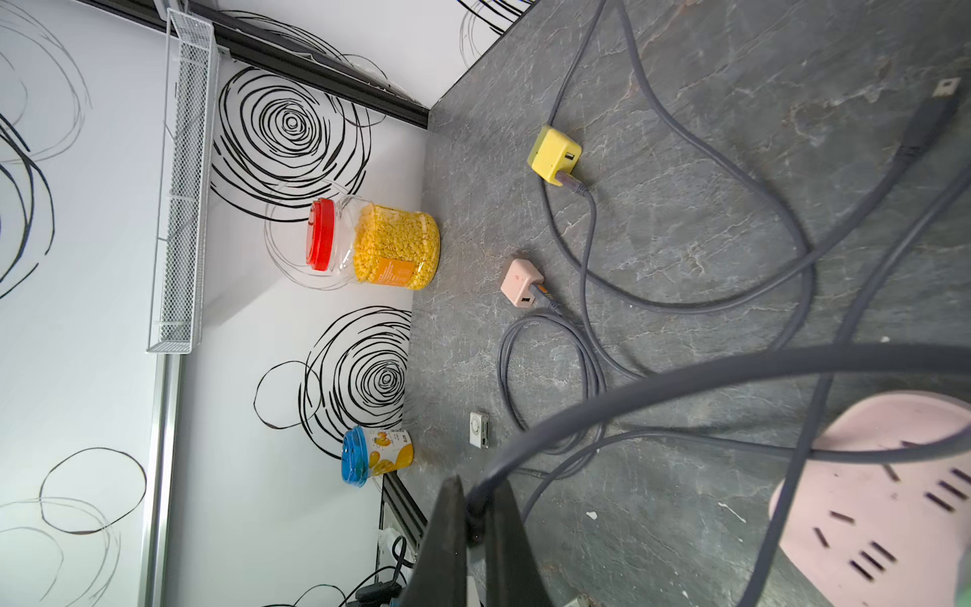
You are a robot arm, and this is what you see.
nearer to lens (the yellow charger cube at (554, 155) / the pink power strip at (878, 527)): pink power strip
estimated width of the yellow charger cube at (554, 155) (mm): 47
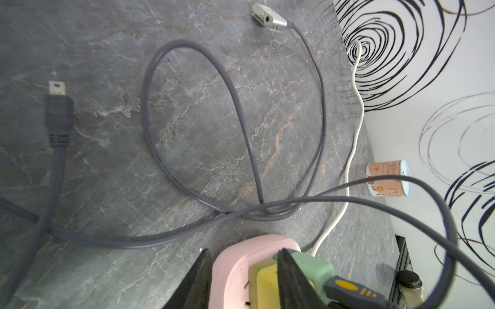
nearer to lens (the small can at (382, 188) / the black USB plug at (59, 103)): black USB plug
